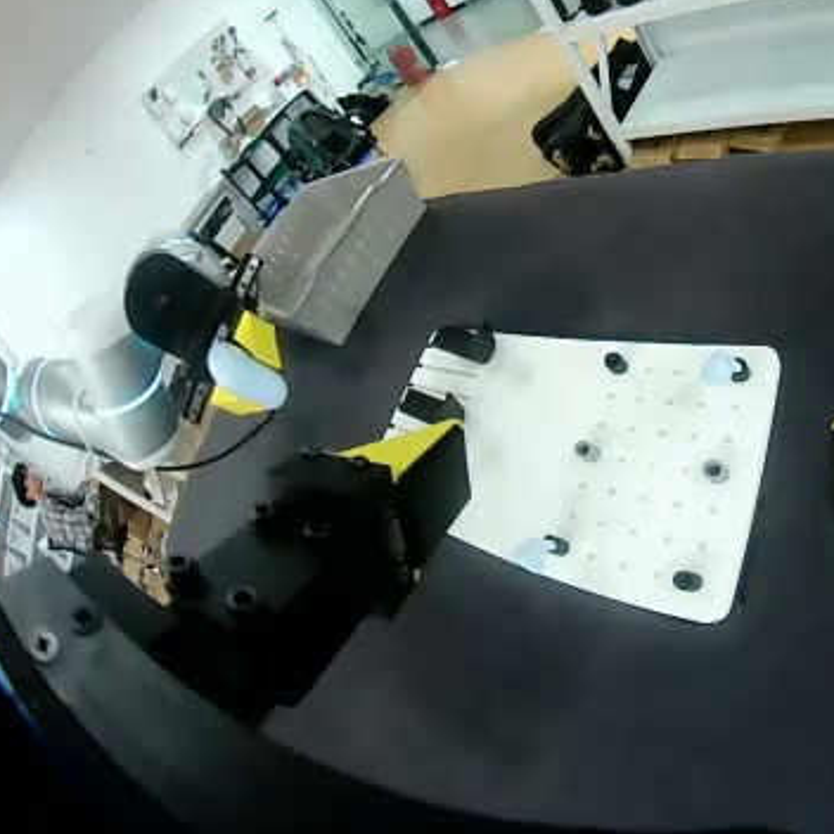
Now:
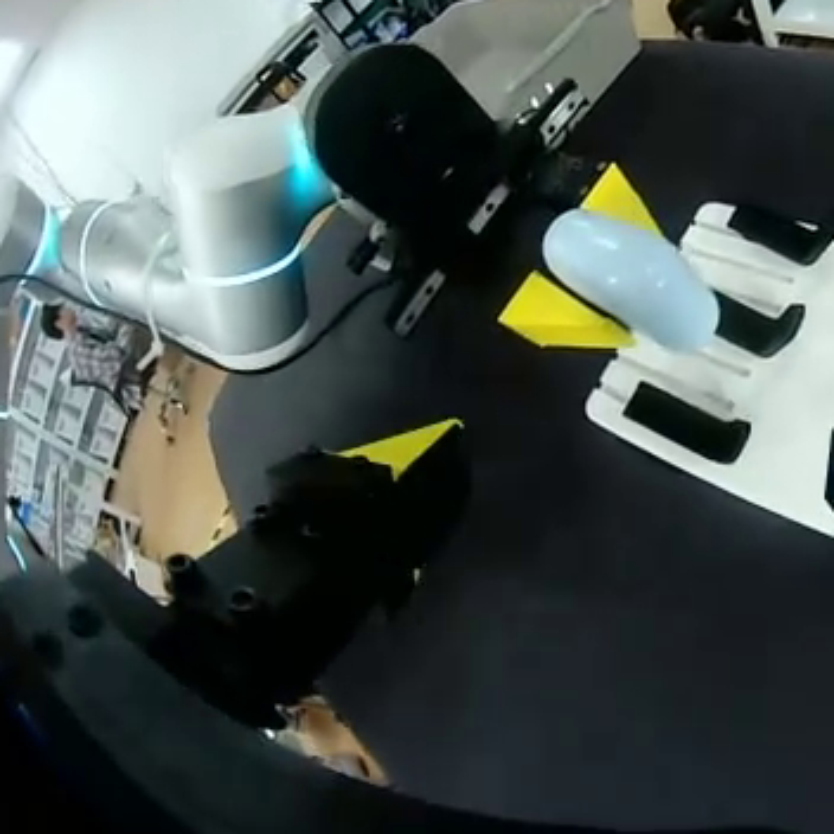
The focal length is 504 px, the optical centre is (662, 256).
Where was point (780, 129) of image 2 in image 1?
[497, 260]
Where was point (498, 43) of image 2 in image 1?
[343, 215]
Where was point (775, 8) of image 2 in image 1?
[621, 117]
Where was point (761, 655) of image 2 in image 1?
[470, 651]
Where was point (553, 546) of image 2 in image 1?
hidden
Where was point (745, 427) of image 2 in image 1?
hidden
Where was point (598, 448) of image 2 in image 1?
hidden
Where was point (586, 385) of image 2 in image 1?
hidden
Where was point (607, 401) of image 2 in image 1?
hidden
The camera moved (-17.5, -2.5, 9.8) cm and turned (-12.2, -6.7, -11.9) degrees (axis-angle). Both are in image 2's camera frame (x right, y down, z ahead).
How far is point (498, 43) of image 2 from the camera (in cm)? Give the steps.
Match in image 1: (343, 215)
Lens distortion: too large to triangulate
Depth by eye ≈ 61.3 cm
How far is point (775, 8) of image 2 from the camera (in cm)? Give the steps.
Match in image 1: (621, 117)
Lens distortion: too large to triangulate
Depth by eye ≈ 149.6 cm
